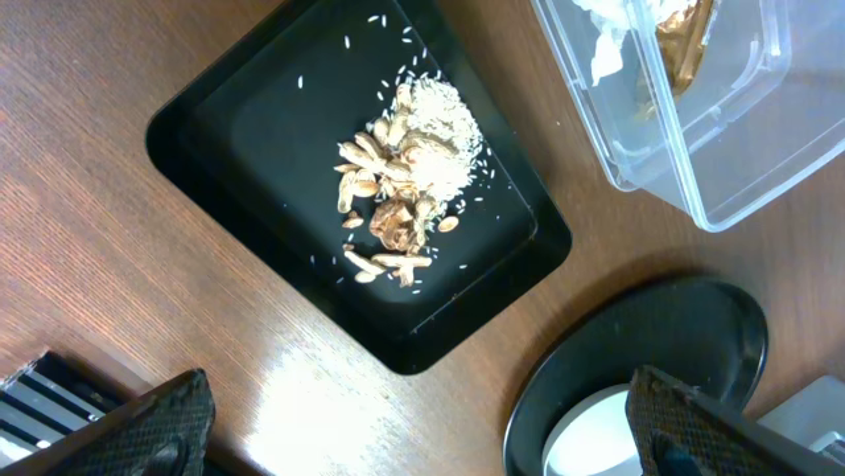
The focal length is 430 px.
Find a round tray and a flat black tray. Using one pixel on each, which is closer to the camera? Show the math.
Round tray: pixel (660, 345), depth ≈ 49.7 cm
Flat black tray: pixel (238, 146), depth ≈ 28.3 cm
Compare the depths: 28.3 < 49.7
Closer to the camera: flat black tray
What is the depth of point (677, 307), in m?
0.476
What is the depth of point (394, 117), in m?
0.299
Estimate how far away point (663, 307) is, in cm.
46.8
